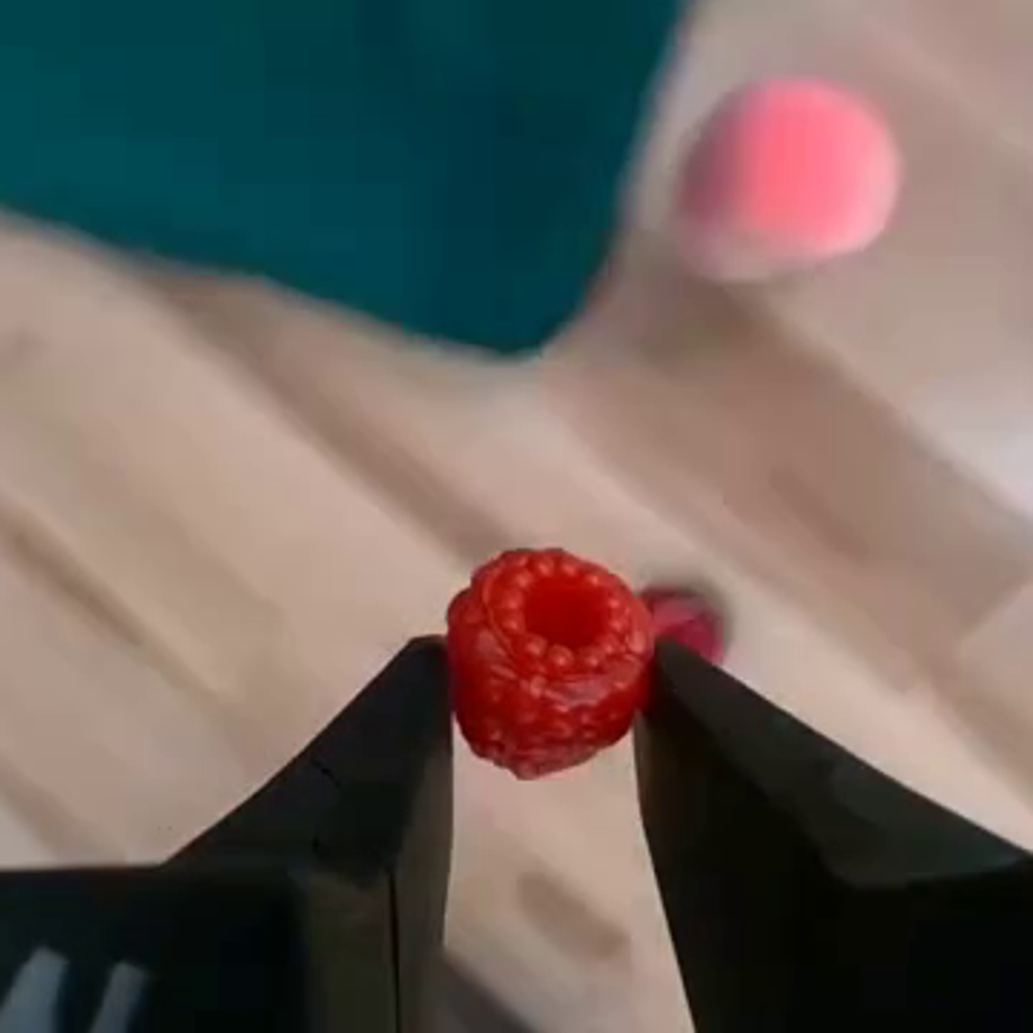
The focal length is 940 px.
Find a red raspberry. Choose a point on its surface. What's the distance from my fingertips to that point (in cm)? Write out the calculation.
Where the fingertips would meet: at (556, 675), depth ~ 10.9 cm
Red raspberry: at (546, 618), depth ~ 10.0 cm
Ahead = object depth - fingertip depth = 10.0 - 10.9 = -0.9 cm
Right of the fingertips ~ -0.2 cm
Down from the fingertips ~ -0.8 cm
Straight-line distance = sqrt(ahead**2 + right**2 + down**2) = sqrt((-0.9)**2 + (-0.2)**2 + (-0.8)**2) = 1.2 cm
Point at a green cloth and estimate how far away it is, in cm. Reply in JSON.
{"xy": [362, 147], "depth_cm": 18.5}
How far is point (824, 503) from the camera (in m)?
0.183
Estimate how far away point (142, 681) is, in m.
0.281
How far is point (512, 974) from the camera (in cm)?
26.2
